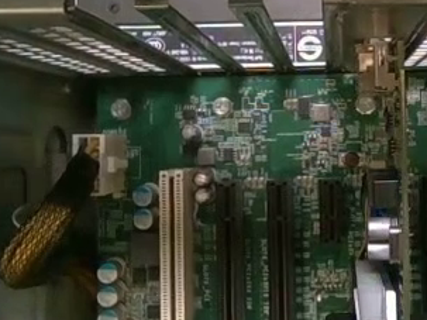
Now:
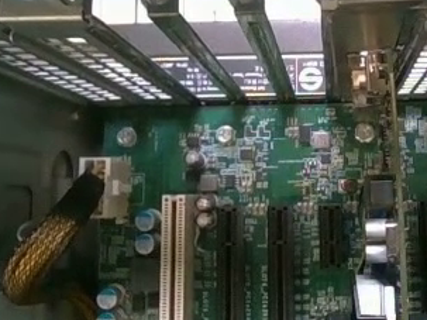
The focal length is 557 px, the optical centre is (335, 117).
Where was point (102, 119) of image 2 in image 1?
[94, 90]
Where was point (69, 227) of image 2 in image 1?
[65, 216]
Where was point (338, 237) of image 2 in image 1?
[339, 212]
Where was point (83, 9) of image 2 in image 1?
[65, 0]
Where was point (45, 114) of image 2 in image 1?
[35, 91]
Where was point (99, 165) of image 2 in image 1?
[93, 142]
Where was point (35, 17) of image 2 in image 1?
[14, 10]
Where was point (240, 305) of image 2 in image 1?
[240, 278]
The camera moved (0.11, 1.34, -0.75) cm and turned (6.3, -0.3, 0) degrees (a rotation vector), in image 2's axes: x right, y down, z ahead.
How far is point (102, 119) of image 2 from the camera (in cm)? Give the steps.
In image 1: (94, 90)
Lens distortion: small
Corrected for the turn = (94, 90) rotated by (-6.3, 0.3, 0) degrees = (97, 151)
Shift in y = 151 - 119 = 32 px
Pixels from centre = 151 - 117 = 34 px
Depth = (focal length × move down - pixels from centre × move ahead) / shift = (557 × 1.34 - 34 × (-0.75)) / 32 = (746.38 - (-25.5)) / 32 = 771.88 / 32 = 24.1 cm
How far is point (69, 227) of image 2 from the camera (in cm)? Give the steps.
In image 1: (65, 216)
Lens distortion: small
Corrected for the turn = (65, 216) rotated by (-6.3, 0.3, 0) degrees = (62, 280)
Shift in y = 280 - 227 = 53 px
Pixels from centre = 280 - 117 = 163 px
Depth = (focal length × move down - pixels from centre × move ahead) / shift = (557 × 1.34 - 163 × (-0.75)) / 53 = (746.38 - (-122.25)) / 53 = 868.63 / 53 = 16.4 cm
